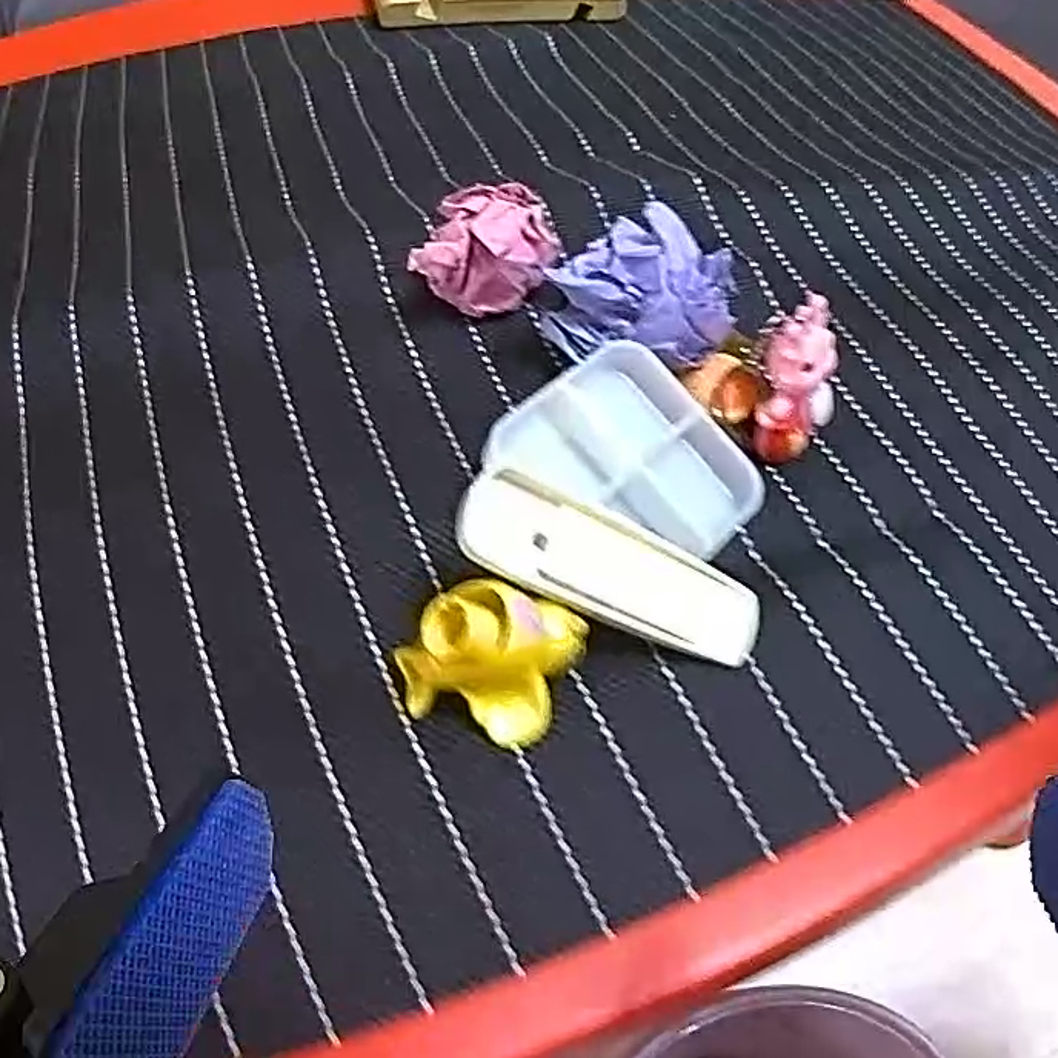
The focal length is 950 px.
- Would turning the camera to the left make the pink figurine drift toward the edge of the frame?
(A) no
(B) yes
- (B)
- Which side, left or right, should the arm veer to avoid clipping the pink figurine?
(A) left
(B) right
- (A)
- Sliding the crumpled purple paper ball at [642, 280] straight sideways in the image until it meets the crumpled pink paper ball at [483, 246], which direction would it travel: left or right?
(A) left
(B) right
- (A)
